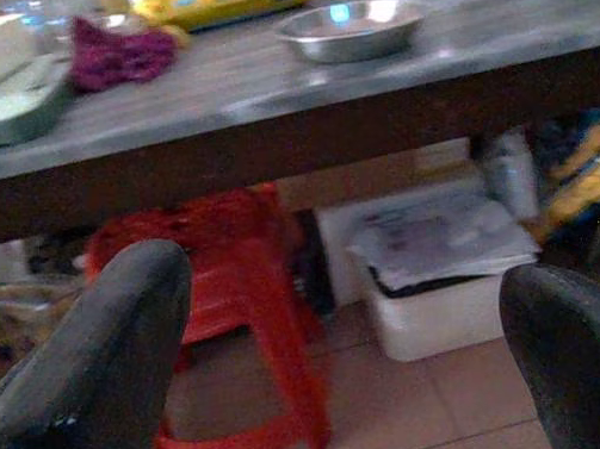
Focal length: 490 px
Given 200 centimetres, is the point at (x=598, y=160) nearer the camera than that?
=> yes
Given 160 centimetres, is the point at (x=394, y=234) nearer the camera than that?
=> yes
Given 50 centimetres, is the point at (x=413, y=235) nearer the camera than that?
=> no
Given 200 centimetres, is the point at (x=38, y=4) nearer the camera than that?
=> yes
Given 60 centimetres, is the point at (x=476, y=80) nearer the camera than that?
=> yes
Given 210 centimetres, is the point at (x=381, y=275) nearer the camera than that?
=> yes
